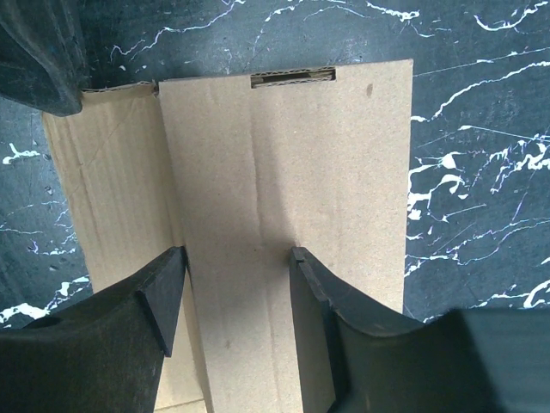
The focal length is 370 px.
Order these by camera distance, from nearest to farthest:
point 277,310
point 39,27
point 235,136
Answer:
point 39,27 → point 235,136 → point 277,310

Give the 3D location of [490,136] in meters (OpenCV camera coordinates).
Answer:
(0.119, -0.039, 0.212)

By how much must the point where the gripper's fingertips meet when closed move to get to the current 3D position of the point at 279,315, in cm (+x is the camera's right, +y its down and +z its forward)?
(1.8, 2.6, 0.6)

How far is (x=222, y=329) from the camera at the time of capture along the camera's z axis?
0.494 feet

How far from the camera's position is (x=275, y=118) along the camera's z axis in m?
0.13

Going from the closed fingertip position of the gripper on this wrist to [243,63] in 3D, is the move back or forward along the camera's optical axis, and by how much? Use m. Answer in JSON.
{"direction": "forward", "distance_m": 0.022}

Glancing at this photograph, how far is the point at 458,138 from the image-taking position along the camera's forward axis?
208 millimetres

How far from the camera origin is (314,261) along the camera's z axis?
122 millimetres

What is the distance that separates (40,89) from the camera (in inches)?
4.40

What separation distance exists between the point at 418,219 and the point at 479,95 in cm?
7.3

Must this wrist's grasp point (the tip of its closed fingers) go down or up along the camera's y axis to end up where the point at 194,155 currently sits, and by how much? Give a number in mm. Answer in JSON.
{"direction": "up", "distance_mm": 37}

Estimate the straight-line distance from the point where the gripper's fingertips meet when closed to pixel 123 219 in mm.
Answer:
57

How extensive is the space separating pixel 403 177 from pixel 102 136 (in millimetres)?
124

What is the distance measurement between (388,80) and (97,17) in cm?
12.1

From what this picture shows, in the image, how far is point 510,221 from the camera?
0.23 meters

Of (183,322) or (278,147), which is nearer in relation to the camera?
(278,147)

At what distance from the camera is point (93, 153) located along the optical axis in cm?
15.4

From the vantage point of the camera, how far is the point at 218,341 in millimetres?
152

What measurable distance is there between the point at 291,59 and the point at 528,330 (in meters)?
0.16

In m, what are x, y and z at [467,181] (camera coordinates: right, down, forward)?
(0.109, -0.014, 0.217)

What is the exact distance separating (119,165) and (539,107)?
0.22 m

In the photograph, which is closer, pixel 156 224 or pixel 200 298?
pixel 200 298

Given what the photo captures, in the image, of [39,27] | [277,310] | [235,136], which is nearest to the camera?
[39,27]

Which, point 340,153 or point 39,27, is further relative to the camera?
point 340,153

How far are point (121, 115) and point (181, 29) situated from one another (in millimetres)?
46

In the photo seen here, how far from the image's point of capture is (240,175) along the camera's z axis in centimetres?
13.4

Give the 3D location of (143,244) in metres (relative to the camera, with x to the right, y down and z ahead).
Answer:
(-0.061, 0.018, 0.170)
